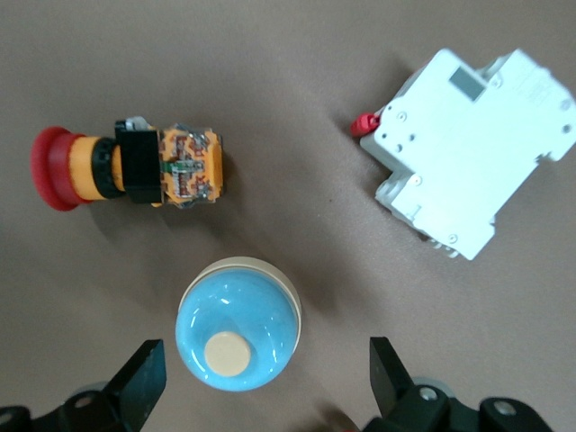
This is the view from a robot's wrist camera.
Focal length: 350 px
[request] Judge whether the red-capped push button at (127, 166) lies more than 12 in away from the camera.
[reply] no
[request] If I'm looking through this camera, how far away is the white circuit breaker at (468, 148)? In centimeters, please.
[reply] Close to 13.9 cm.
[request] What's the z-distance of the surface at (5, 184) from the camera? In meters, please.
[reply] 0.181 m, roughly.
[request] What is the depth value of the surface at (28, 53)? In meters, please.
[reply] Approximately 0.172 m.
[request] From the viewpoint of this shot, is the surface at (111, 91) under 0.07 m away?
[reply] no
